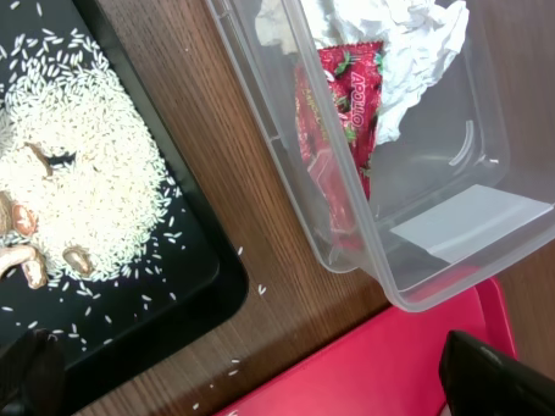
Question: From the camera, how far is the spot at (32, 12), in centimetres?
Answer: approx. 21.2 centimetres

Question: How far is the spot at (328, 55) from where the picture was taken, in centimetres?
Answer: approx. 25.9 centimetres

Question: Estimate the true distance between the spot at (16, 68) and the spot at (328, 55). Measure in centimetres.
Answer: approx. 18.7 centimetres

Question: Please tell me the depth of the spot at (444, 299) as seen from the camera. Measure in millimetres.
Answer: approx. 223 millimetres

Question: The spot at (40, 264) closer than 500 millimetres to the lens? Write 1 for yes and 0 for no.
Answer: 1

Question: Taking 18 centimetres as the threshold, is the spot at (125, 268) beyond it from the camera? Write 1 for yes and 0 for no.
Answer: 1

